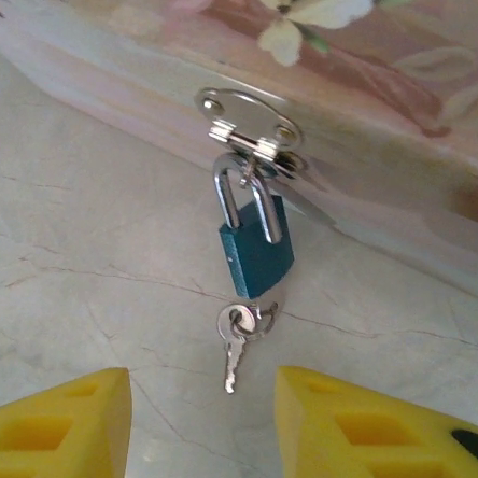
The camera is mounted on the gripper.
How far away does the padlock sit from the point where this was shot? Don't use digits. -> One hundred thirty-two millimetres
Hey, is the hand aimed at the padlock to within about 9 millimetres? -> No
